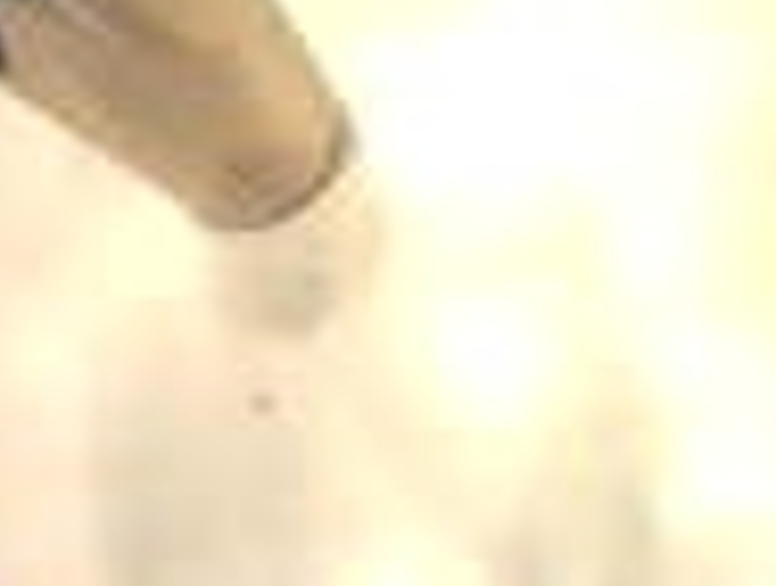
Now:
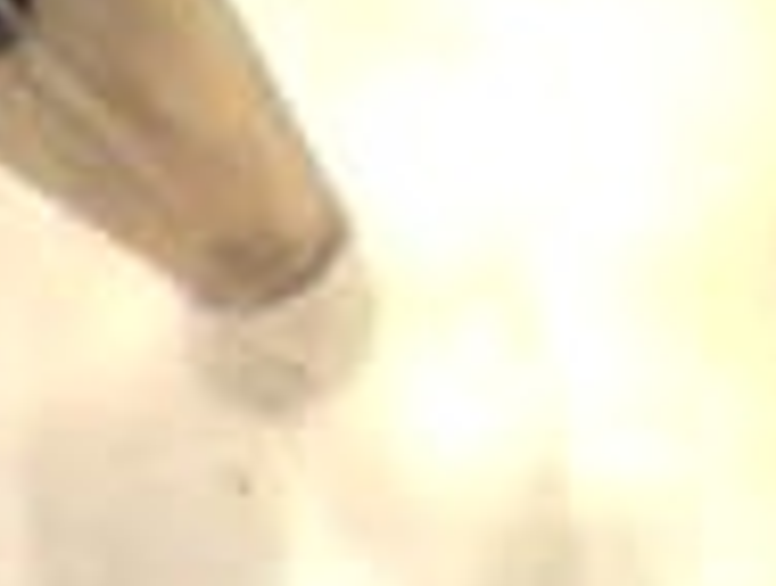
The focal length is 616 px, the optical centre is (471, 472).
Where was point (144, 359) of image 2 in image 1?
[159, 284]
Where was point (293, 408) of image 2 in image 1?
[312, 323]
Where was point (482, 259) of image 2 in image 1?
[499, 152]
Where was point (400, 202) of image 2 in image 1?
[409, 105]
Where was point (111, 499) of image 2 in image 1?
[137, 434]
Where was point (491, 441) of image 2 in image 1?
[522, 334]
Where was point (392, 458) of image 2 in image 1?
[420, 360]
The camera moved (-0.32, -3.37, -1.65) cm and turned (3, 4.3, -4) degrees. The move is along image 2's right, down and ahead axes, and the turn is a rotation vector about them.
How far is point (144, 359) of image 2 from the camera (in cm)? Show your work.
In image 1: (159, 284)
Lens distortion: too large to triangulate
Depth ≈ 32.5 cm
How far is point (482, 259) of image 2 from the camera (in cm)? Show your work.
In image 1: (499, 152)
Lens distortion: too large to triangulate
Depth ≈ 31.7 cm
